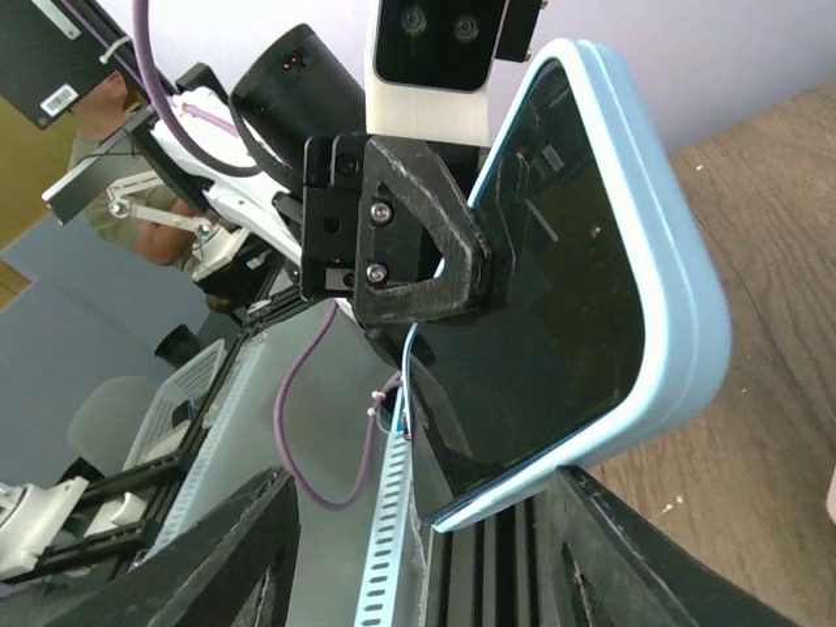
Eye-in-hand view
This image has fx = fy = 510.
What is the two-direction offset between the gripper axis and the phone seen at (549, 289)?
23 millimetres to the right / 35 millimetres up
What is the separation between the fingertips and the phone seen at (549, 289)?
46 millimetres
